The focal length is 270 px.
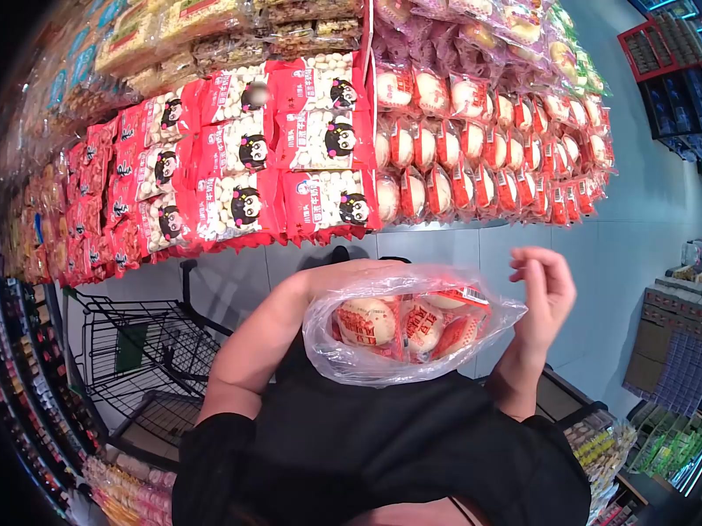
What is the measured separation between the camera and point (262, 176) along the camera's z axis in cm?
28.4

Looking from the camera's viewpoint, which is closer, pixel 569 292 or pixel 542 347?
pixel 569 292

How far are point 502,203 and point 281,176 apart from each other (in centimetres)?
32.8

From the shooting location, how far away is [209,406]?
0.931 ft

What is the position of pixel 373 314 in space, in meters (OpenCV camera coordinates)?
(0.021, 0.048, 0.248)

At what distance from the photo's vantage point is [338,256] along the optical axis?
1438 millimetres

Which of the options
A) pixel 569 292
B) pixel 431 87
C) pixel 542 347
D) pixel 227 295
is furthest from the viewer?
pixel 227 295

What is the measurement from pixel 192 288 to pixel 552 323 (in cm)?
167.3

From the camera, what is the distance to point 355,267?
31.4 centimetres

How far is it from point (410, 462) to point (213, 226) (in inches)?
12.03

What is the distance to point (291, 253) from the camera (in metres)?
1.473

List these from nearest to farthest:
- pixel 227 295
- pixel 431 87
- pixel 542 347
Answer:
pixel 542 347
pixel 431 87
pixel 227 295

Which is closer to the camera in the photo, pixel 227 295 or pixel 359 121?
pixel 359 121

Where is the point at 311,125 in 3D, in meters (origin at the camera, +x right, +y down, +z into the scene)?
(-0.047, -0.151, 0.269)

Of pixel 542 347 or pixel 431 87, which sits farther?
pixel 431 87

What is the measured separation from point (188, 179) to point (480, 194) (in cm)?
41.2

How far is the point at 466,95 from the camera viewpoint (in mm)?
302

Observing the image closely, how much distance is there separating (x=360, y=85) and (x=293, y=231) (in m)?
0.200

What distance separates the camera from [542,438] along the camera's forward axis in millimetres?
192

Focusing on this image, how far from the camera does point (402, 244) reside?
1439mm

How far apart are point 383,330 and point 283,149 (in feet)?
0.707

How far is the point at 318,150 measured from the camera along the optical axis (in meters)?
0.275

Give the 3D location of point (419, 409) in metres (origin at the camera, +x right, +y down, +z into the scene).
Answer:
(0.063, 0.145, 0.230)
